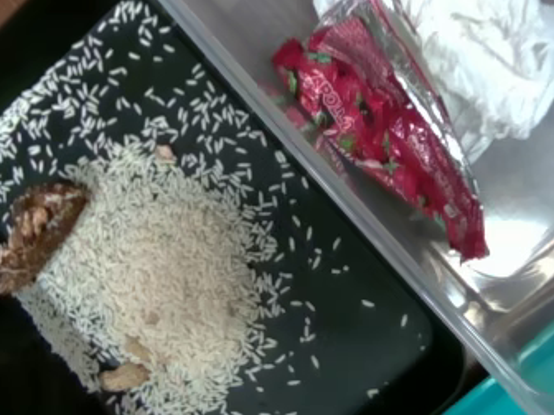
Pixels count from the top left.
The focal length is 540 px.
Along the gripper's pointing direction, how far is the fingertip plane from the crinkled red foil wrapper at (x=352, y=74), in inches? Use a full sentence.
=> The forward offset of the crinkled red foil wrapper at (x=352, y=74) from the gripper's fingertips along the gripper's axis is 6.5 in.
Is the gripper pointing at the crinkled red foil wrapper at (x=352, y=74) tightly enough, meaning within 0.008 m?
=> No
